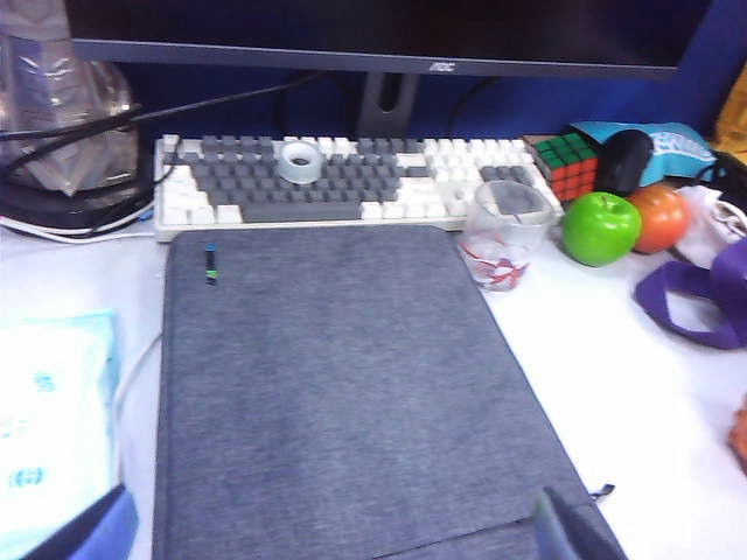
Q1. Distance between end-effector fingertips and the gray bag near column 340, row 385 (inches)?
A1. 11.7 inches.

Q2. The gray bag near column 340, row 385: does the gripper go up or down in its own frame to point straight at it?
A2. Down.

